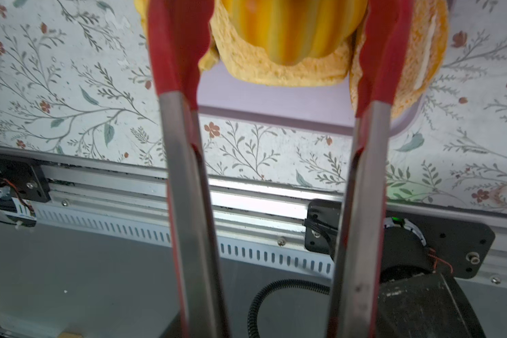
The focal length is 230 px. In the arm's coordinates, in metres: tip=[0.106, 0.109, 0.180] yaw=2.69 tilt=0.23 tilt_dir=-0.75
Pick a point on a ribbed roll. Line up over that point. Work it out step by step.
Ribbed roll: at (292, 11)
Spot straight below the gripper: (313, 141)
Gap right in the picture ≈ -0.008 m
Gap up in the picture ≈ 0.104 m
Picture right, in the arm's axes = (cos(yaw), sin(yaw)) = (cos(2.69), sin(2.69)) = (-0.900, 0.436)
Picture up, in the arm's axes = (-sin(yaw), cos(yaw)) = (-0.436, -0.900)
Move = gap right * picture right + gap up * picture up = -0.008 * (-0.900, 0.436) + 0.104 * (-0.436, -0.900) = (-0.038, -0.097) m
Goal = tip + move = (0.106, 0.109) + (-0.038, -0.097) = (0.068, 0.012) m
Length of the move = sqrt((-0.038)^2 + (-0.097)^2) = 0.104 m
Lined up to begin with (within 0.02 m)? 0.104 >= 0.02, so no
